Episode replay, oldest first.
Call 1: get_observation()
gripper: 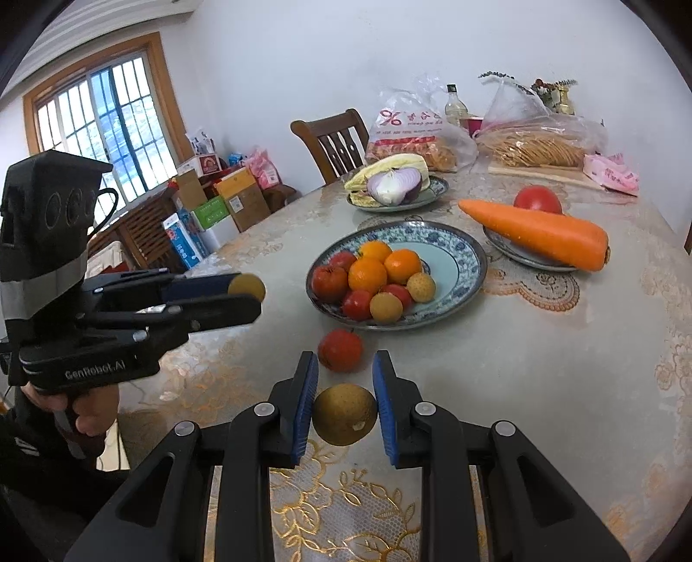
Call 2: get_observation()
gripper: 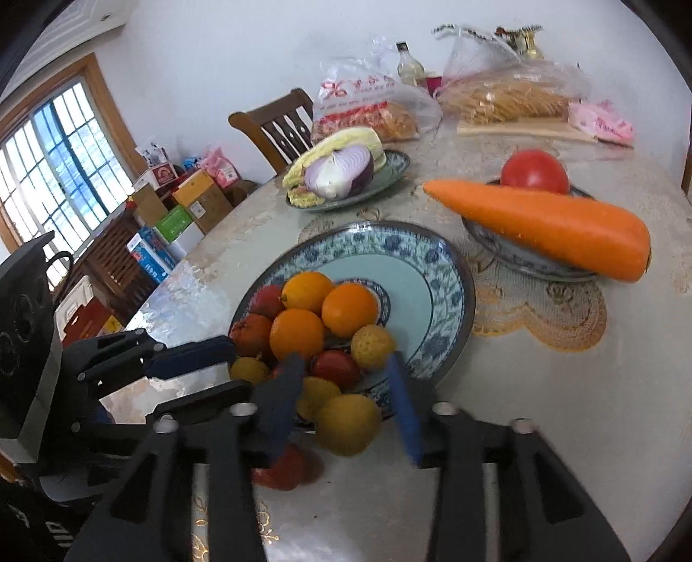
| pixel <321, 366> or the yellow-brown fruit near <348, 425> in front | The yellow-brown fruit near <348, 425> |
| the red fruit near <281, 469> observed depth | 10.2 cm |
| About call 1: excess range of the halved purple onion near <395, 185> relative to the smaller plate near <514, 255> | 14.5 cm |
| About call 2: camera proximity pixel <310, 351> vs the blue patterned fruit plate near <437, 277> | Pixel <310, 351> |
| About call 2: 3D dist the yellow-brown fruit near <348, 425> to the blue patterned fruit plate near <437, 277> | 11.4 cm |
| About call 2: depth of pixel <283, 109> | 77.7 cm |
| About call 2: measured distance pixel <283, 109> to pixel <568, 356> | 102.2 cm |
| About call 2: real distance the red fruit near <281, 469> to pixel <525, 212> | 19.6 cm |
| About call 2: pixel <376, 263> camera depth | 20.8 cm |
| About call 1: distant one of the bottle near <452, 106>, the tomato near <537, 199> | The bottle |
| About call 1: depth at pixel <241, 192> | 165.8 cm |
